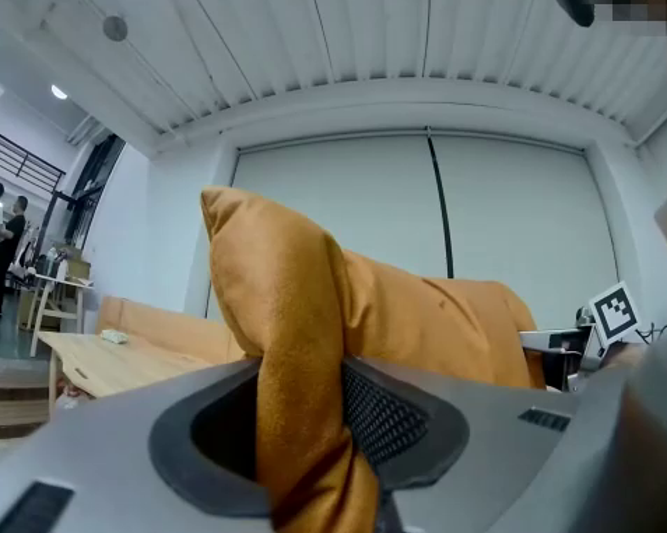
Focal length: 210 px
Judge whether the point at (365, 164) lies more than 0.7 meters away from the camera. yes
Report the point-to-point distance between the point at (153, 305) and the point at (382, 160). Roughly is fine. 2.2 meters
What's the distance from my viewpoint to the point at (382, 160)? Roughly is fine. 1.5 meters
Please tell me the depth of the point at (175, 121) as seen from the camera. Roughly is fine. 1.6 meters
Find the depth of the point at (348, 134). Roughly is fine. 1.6 meters
